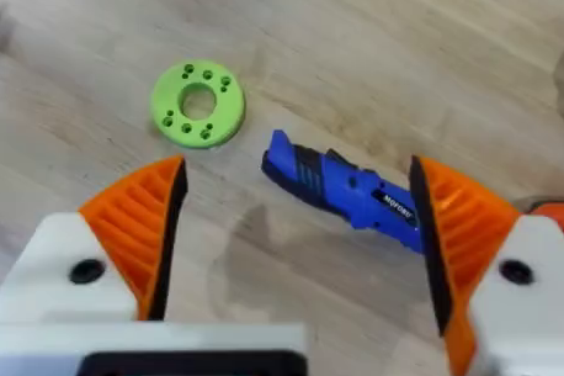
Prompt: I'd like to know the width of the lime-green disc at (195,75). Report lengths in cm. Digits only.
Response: 8.8

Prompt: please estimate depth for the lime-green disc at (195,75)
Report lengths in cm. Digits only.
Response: 44.1

